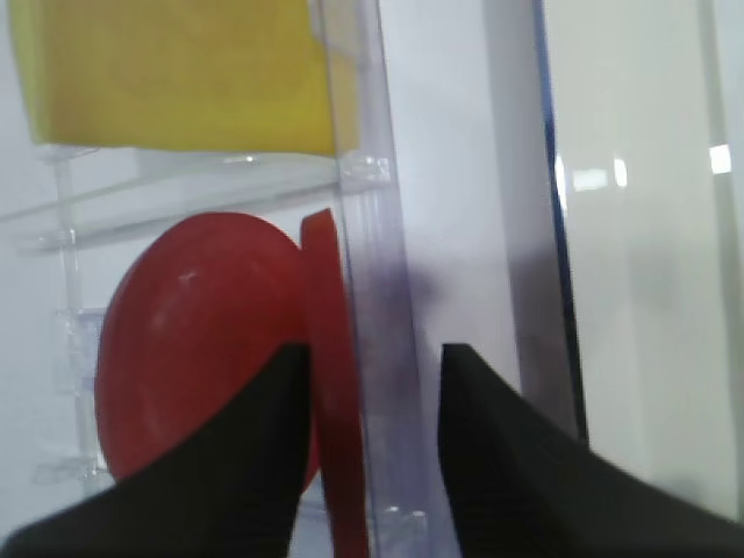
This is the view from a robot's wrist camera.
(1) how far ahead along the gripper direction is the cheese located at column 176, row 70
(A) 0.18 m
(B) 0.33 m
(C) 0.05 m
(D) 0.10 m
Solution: C
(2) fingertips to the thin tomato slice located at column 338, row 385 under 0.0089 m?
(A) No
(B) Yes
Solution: A
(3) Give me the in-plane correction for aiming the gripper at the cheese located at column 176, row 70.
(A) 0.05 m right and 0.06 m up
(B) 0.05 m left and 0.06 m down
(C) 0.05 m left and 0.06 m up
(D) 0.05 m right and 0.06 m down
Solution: C
